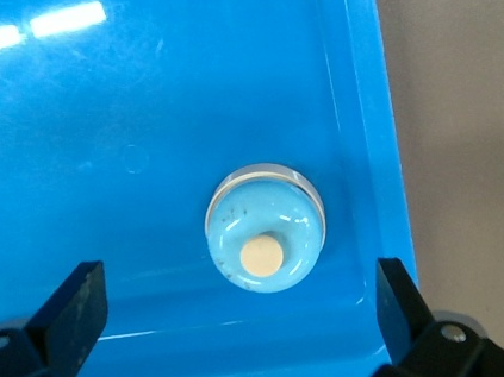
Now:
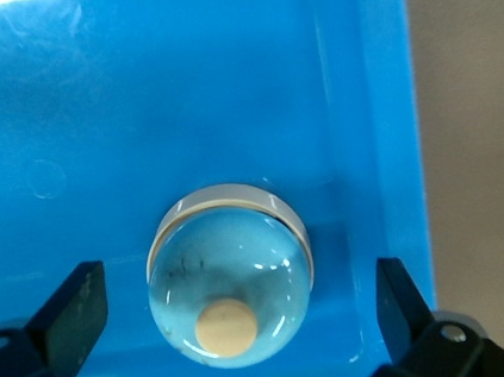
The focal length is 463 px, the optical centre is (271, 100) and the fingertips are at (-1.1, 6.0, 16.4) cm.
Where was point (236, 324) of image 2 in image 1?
[268, 252]
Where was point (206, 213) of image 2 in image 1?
[248, 181]
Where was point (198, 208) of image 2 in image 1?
[242, 178]
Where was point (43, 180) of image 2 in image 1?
[133, 159]
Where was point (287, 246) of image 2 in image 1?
[305, 205]
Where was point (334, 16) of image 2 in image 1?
[336, 40]
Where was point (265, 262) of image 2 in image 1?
[289, 215]
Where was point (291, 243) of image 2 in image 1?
[308, 203]
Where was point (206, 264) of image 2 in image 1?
[248, 213]
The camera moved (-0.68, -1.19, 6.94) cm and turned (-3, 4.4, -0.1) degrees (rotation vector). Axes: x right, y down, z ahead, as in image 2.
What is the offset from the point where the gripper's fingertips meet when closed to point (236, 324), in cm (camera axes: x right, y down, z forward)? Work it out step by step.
In image 1: (268, 252)
Lens distortion: small
Corrected for the turn = (268, 252) rotated by (3, -4.4, 0.1) degrees = (232, 226)
Disparity in y = 226 - 324 = -98 px
Pixels from centre = 226 - 100 = 126 px
Depth = (focal length * move down - pixels from centre * move ahead) / disparity = (463 * (-1.19) - 126 * 6.94) / (-98) = (-550.97 - 874.44) / (-98) = -1425.41 / (-98) = 14.5 cm
Right of the camera = (x - centre x) * depth / focal length = (236 - 271) * 14.5 / 463 = -1.1 cm
Down from the camera = (y - centre y) * depth / focal length = (324 - 100) * 14.5 / 463 = 7.0 cm
From the fingertips = (right, down, depth) - fingertips = (-1.1, 7.0, 14.5) - (-1.1, 6.0, 16.4) = (0.0, 1.0, -1.9) cm
Between the fingers? yes
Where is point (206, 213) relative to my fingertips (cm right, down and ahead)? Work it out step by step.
In image 1: (248, 181)
Lens distortion: small
Corrected for the turn = (248, 181) rotated by (3, -4.4, 0.1) degrees = (212, 157)
Disparity in y = 157 - 213 = -56 px
Pixels from centre = 157 - 100 = 57 px
Depth = (focal length * move down - pixels from centre * move ahead) / disparity = (463 * (-1.19) - 57 * 6.94) / (-56) = (-550.97 - 395.58) / (-56) = -946.55 / (-56) = 16.9 cm
Right of the camera = (x - centre x) * depth / focal length = (206 - 271) * 16.9 / 463 = -2.4 cm
Down from the camera = (y - centre y) * depth / focal length = (213 - 100) * 16.9 / 463 = 4.1 cm
From the fingertips = (right, down, depth) - fingertips = (-2.4, 4.1, 16.9) - (-1.1, 6.0, 16.4) = (-1.3, -1.9, 0.5) cm
Between the fingers? maybe
